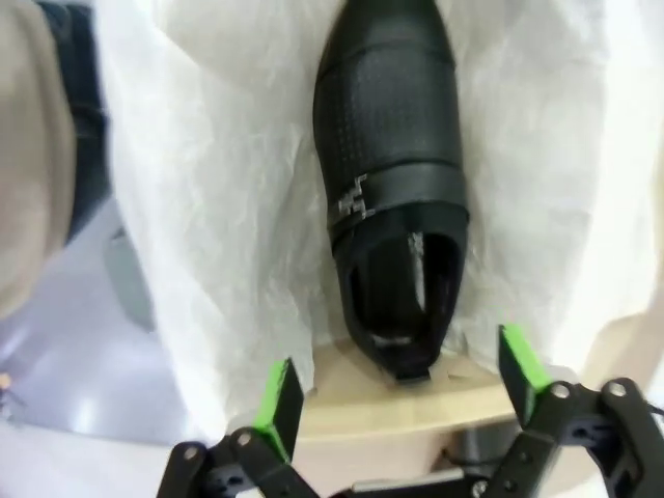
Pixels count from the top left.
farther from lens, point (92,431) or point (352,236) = point (92,431)
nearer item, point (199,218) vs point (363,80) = point (199,218)
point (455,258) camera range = 7.9 in
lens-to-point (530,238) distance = 8.2 in
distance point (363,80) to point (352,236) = 3.4 in
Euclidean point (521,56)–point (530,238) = 4.5 in
